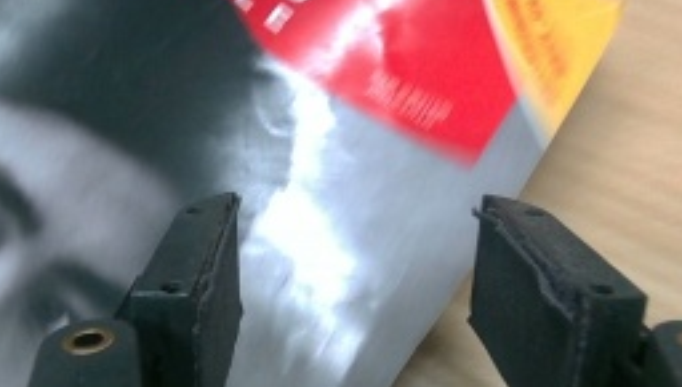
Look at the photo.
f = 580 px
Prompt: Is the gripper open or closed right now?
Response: The gripper is open, with a wide gap between its two jaws.

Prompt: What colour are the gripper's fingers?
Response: Black or very dark grey

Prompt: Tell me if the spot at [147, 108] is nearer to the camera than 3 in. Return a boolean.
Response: False

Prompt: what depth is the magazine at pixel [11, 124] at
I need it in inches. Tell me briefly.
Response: Approximately 5 in.

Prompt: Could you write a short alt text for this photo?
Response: Two dark gripper jaws hover over a glossy printed item with a grey picture and red and yellow areas, lying on a light wood-look surface.

